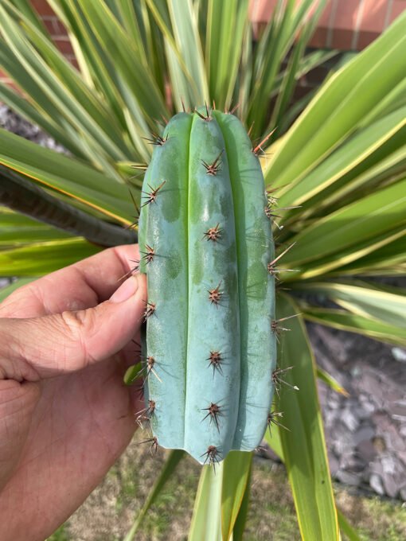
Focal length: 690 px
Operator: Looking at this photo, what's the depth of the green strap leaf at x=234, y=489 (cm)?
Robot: Around 60.4 centimeters
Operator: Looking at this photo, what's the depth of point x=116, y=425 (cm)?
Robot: Around 62.1 centimeters
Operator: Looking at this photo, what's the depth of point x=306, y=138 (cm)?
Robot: Around 66.8 centimeters
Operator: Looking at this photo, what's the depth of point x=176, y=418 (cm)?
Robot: Around 47.4 centimeters
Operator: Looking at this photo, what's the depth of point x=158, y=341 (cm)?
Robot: Around 45.9 centimeters
